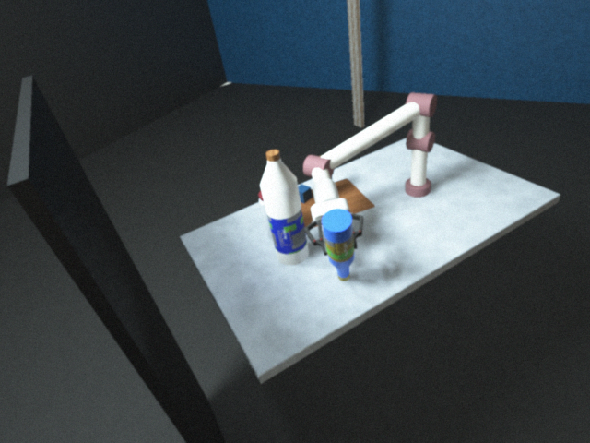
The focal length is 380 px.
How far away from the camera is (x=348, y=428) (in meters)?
1.485

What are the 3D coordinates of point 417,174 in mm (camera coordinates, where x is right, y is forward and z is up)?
(366, 1147, 139)

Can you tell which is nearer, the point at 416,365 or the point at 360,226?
the point at 360,226

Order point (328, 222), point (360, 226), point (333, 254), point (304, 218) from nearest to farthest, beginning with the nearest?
point (328, 222), point (333, 254), point (360, 226), point (304, 218)

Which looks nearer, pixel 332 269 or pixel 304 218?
pixel 332 269

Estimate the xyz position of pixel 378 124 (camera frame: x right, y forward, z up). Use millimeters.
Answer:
(221, 1016, 258)

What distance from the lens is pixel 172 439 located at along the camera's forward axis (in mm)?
1549

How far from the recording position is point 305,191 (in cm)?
122.6

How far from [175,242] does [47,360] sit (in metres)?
0.977

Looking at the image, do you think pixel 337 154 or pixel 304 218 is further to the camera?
pixel 304 218

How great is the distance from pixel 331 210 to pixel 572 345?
1.481 metres

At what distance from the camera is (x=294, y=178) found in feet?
2.970

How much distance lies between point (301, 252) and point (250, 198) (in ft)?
6.432

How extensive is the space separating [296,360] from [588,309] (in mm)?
1628

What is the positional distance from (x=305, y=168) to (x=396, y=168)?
0.452 meters

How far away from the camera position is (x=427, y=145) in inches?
42.00

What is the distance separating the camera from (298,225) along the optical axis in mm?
957

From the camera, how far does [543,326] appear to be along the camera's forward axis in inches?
67.35

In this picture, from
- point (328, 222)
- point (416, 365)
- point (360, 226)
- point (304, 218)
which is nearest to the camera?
point (328, 222)

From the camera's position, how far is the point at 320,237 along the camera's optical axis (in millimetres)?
881

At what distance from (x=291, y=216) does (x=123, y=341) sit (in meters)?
0.483

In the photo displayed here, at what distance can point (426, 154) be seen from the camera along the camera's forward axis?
3.642 ft

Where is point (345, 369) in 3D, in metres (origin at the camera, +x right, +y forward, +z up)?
(0.221, 1.683, -0.650)
